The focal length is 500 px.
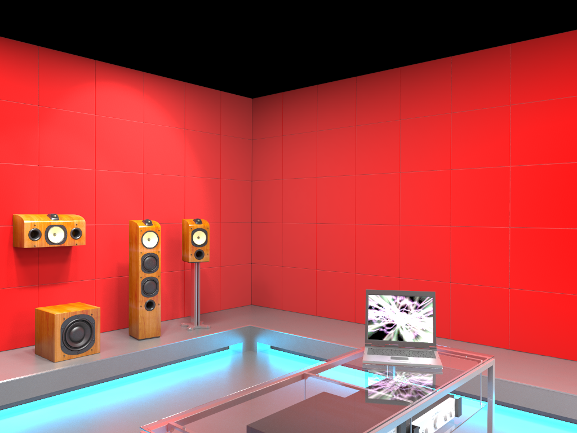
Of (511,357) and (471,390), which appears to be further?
(511,357)

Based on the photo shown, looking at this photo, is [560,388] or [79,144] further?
[79,144]

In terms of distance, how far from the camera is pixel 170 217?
17.0ft

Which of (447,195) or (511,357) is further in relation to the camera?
(447,195)

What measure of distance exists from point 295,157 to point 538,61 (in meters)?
2.58

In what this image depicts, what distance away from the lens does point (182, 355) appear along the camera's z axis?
4332 millimetres

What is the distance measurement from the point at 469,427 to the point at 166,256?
10.6 ft

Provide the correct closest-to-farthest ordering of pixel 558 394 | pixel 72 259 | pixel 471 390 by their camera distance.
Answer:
pixel 558 394 → pixel 471 390 → pixel 72 259

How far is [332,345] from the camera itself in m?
4.28

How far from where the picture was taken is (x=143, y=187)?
494 centimetres

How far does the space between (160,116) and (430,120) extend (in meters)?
2.65

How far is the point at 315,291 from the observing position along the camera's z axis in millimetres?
5419

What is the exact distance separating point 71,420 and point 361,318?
9.18ft

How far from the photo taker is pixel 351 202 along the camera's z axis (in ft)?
16.7

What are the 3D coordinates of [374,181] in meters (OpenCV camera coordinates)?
(0.85, -0.35, 4.92)

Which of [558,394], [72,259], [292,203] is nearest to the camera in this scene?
[558,394]

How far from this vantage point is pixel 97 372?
3748 mm

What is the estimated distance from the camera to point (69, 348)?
3.76 meters

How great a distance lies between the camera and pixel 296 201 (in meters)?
5.59

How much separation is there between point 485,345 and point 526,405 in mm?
981

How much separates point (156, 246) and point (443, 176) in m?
2.63

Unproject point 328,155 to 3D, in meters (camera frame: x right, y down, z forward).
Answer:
(0.42, -0.65, 5.30)

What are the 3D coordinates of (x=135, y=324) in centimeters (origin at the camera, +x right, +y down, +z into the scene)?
(-134, 95, 439)
